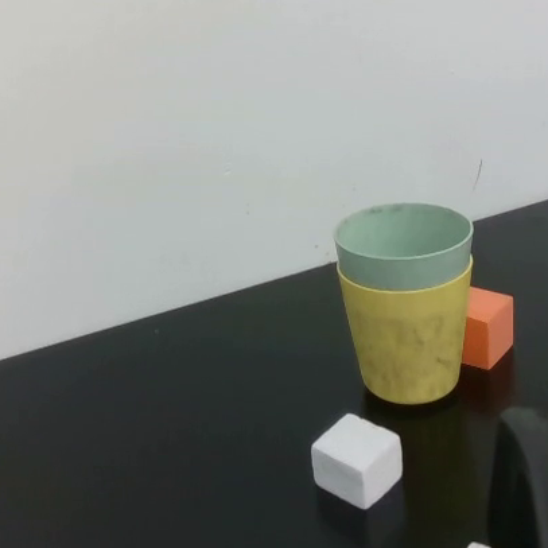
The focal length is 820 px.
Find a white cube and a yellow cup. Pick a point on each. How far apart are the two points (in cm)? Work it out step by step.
White cube: at (356, 455), depth ≈ 42.5 cm
Yellow cup: at (407, 331), depth ≈ 46.5 cm
Difference across the image ≈ 7.0 cm
Depth difference = 46.5 - 42.5 = 4.0 cm
Distance = √(difference across the image² + depth difference²) = √(7.0² + 4.0²) = 8.1 cm
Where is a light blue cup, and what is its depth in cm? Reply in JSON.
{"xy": [397, 247], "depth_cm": 51.6}
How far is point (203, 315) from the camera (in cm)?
64.8
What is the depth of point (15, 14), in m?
0.54
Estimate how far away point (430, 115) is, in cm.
70.1
